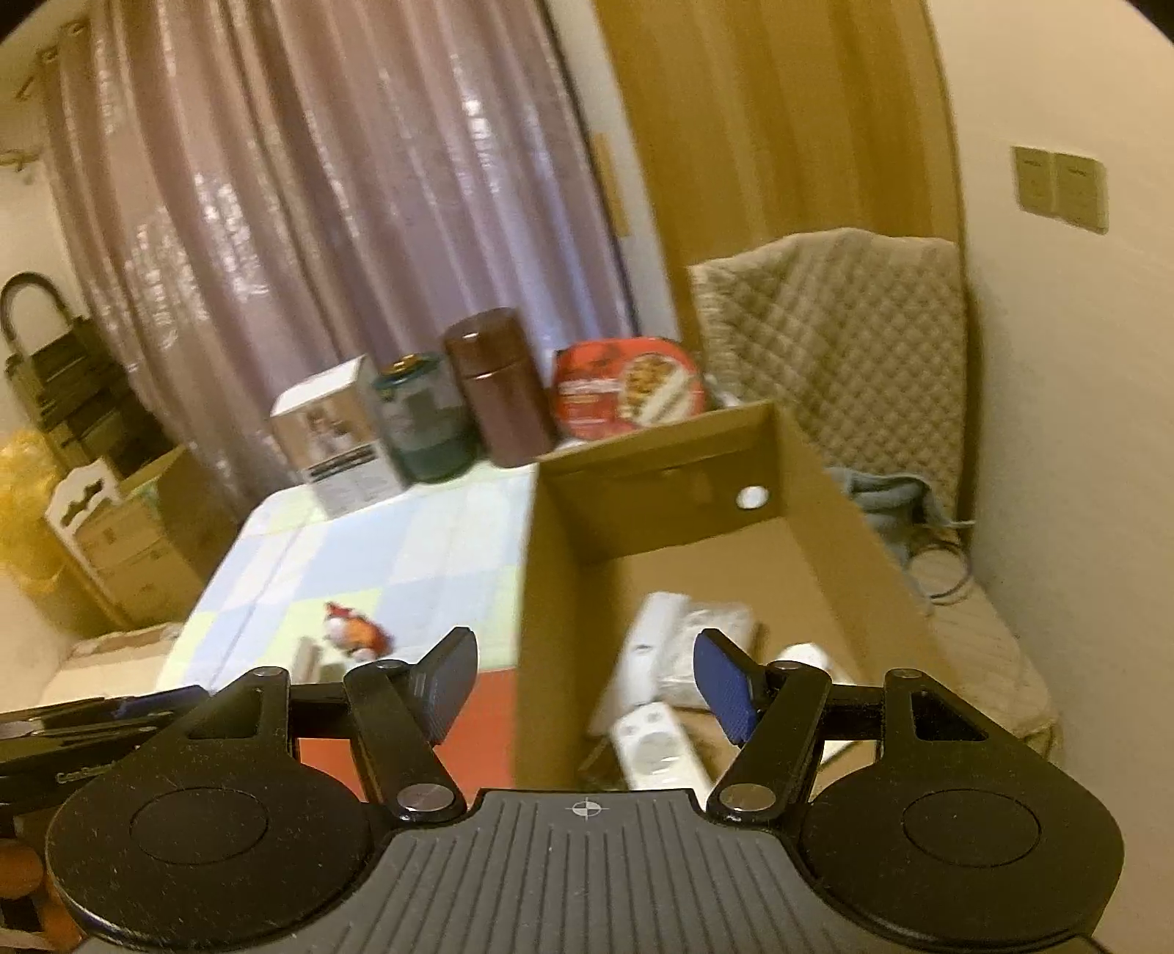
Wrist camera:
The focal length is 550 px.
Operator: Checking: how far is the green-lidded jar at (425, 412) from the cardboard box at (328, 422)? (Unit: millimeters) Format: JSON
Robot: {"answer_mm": 137}
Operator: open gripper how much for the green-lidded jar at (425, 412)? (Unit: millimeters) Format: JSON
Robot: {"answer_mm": 114}
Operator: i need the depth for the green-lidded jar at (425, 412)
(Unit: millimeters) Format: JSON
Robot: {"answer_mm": 705}
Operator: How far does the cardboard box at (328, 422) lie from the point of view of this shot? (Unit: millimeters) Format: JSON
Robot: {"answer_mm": 681}
